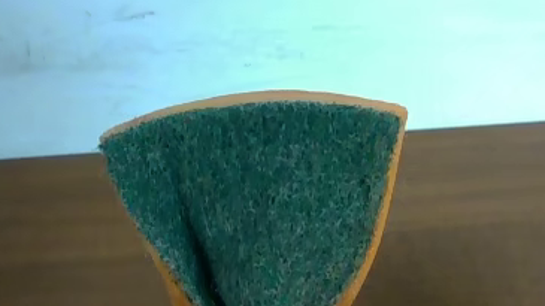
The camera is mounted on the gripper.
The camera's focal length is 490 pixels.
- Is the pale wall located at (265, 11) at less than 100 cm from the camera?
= Yes
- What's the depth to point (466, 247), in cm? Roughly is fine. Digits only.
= 48
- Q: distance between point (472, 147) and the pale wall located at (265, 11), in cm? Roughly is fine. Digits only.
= 30
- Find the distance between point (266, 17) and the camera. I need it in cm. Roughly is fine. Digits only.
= 49
